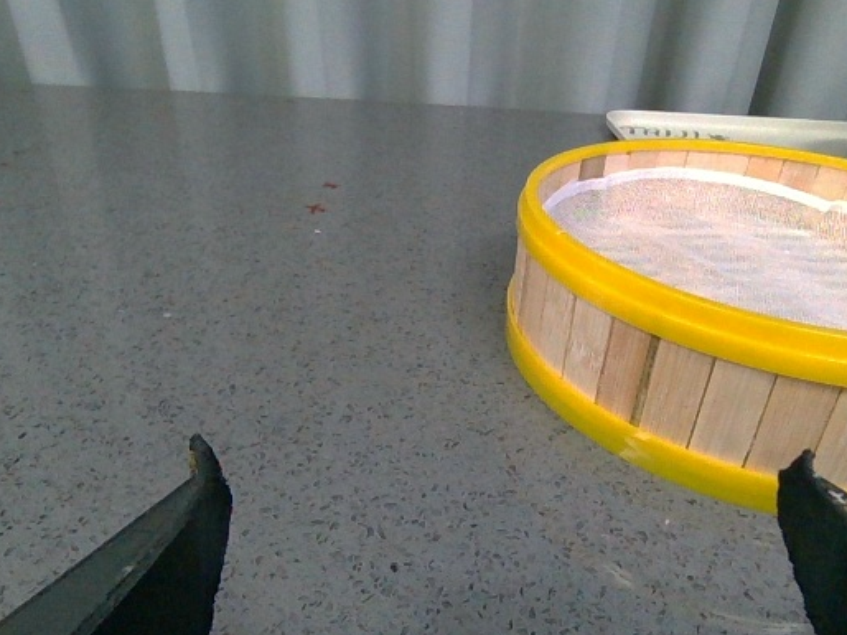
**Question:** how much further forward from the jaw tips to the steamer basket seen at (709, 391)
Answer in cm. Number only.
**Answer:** 9.3

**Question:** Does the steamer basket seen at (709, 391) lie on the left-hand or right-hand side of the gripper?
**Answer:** right

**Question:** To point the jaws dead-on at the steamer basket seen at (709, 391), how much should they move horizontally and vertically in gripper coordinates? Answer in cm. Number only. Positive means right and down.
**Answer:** 7.5, 4.3

